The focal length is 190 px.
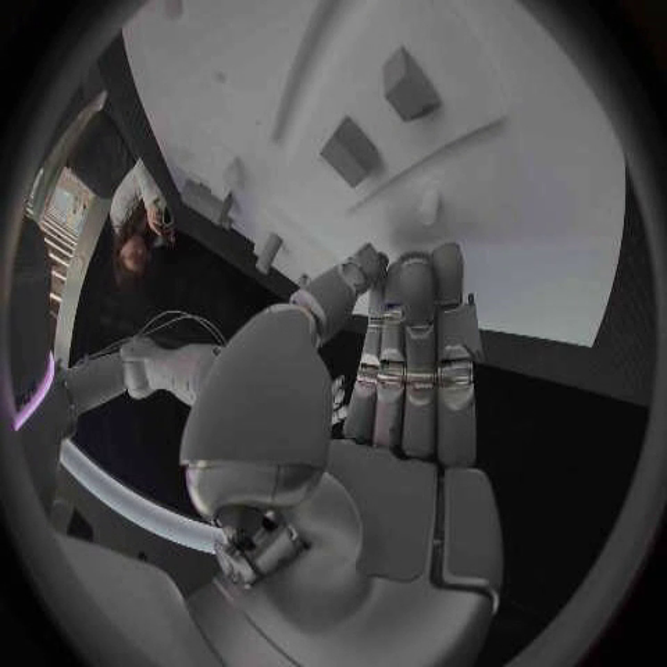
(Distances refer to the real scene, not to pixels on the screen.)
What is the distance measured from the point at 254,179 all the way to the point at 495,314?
0.771ft

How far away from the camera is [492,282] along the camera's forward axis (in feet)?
0.36

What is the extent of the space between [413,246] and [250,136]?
13.4 cm

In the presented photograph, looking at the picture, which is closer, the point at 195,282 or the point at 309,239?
the point at 309,239

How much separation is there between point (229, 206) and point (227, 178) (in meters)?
0.07

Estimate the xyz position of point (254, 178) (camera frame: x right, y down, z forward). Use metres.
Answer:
(-0.073, -0.113, 0.141)

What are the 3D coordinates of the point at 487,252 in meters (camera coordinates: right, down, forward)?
(0.095, -0.042, 0.093)

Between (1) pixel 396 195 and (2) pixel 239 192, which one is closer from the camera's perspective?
(1) pixel 396 195

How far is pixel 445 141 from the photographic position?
0.05 meters

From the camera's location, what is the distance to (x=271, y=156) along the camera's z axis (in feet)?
0.36

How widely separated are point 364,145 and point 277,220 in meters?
0.12

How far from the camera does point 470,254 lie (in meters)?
0.10

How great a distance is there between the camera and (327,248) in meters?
0.18

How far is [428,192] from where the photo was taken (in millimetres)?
82

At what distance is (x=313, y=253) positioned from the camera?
19.0cm

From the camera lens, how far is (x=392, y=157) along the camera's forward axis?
0.243 ft

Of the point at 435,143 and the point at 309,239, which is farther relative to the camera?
the point at 309,239

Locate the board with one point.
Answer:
(514, 207)
